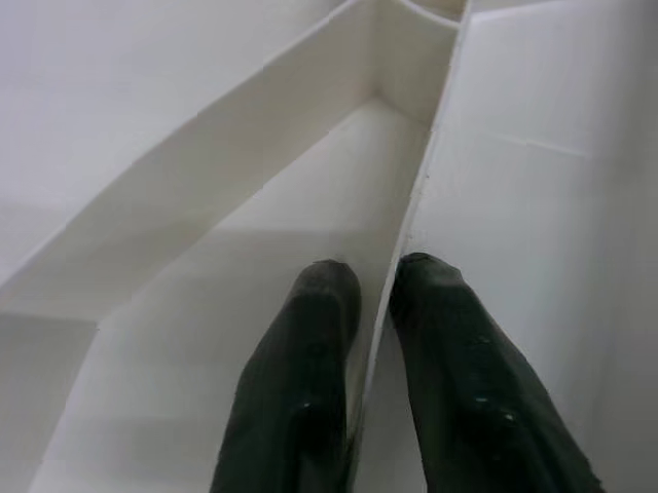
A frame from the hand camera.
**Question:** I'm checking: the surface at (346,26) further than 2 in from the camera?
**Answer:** Yes.

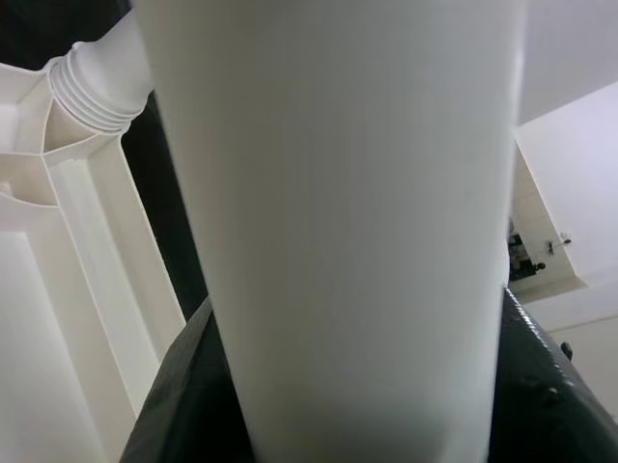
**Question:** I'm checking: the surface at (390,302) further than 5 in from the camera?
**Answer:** No.

